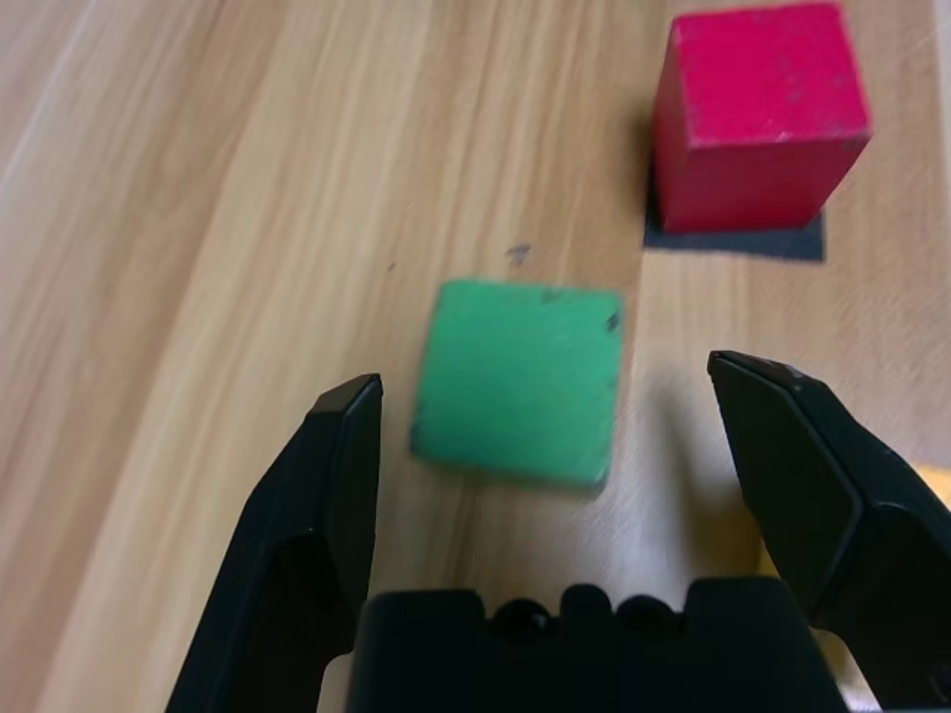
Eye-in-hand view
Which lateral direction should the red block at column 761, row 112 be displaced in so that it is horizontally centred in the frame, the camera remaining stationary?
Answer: left
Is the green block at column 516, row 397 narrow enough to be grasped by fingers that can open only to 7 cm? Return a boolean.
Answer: True
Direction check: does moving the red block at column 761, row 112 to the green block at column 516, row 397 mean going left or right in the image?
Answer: left
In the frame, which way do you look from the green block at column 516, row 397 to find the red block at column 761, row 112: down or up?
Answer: up
